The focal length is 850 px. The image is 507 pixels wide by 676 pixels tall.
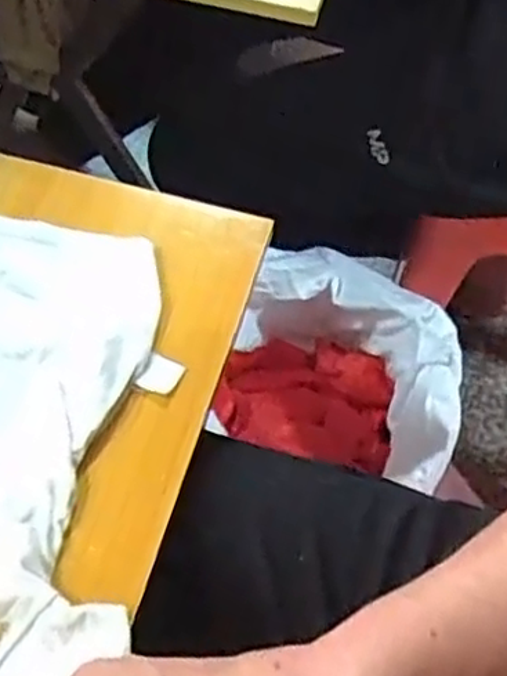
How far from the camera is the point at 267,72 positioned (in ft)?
2.719

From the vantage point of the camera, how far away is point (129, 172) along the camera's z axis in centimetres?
100.2

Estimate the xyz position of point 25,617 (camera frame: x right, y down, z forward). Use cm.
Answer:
(-9.7, 11.8, 37.9)

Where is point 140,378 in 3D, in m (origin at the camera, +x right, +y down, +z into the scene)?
(-0.059, 0.020, 0.451)

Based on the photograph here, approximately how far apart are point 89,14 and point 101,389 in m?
0.526

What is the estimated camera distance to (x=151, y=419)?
0.444m

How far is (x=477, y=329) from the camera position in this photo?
1089 millimetres

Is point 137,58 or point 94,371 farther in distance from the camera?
point 137,58

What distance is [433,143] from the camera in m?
0.830

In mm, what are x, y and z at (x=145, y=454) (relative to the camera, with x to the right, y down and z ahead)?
(-54, 57, 436)

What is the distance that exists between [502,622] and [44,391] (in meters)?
0.245

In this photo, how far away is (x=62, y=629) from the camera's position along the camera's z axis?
37.7 centimetres

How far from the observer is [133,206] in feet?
1.709

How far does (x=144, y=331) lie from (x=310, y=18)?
0.850 ft

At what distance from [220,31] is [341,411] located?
15.82 inches

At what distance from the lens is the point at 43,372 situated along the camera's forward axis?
0.449m

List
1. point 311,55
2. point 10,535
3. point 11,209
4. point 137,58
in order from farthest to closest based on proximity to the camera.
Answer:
1. point 137,58
2. point 311,55
3. point 11,209
4. point 10,535

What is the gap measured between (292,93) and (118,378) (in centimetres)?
49.5

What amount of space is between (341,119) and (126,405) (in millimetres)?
512

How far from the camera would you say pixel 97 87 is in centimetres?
91.1

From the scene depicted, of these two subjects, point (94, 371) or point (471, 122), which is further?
point (471, 122)

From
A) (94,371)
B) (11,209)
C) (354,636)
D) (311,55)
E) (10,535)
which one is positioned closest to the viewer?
(354,636)

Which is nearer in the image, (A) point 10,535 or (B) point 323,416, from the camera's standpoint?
(A) point 10,535
